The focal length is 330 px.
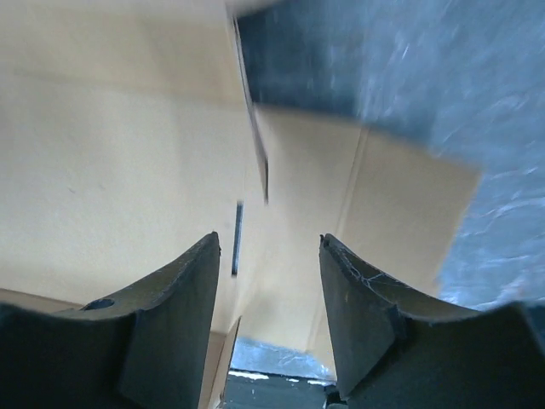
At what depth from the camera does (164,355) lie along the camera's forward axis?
72 mm

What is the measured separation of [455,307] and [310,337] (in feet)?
0.670

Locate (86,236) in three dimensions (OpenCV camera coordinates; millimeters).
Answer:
(-136, 23, 241)

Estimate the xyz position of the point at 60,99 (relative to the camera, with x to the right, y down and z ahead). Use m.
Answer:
(-0.129, -0.065, 0.200)

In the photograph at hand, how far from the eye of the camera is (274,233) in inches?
8.74

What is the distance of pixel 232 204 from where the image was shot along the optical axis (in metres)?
0.217

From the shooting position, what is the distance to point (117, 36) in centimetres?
18.1

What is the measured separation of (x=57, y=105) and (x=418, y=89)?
211 millimetres

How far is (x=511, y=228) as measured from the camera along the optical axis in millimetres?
201

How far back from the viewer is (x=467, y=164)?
189 millimetres

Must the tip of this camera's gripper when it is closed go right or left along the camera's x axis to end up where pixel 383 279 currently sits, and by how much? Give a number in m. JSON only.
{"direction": "right", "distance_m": 0.033}

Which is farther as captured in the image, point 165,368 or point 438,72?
point 438,72

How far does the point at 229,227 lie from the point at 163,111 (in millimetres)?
84

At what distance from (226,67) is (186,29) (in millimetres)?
29

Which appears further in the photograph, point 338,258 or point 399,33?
point 399,33

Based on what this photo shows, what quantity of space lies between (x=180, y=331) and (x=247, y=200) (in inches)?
5.31

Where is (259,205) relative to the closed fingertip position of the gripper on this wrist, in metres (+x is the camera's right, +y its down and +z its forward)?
(-0.007, -0.017, 0.065)

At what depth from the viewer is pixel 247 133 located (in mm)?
196

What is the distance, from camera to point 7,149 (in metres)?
0.219

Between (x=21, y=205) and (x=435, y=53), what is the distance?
0.929 feet

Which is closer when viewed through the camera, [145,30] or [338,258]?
[338,258]

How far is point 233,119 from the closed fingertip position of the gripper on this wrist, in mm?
83

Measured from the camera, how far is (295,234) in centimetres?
22.1

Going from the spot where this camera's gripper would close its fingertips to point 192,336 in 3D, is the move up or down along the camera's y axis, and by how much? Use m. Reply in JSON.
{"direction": "down", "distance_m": 0.022}

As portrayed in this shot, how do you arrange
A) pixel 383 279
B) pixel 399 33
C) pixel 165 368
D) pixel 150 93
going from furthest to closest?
pixel 150 93 → pixel 399 33 → pixel 383 279 → pixel 165 368

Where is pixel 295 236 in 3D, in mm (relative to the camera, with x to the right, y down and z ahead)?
(16, 20, 222)

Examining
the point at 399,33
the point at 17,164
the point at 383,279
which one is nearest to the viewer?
the point at 383,279
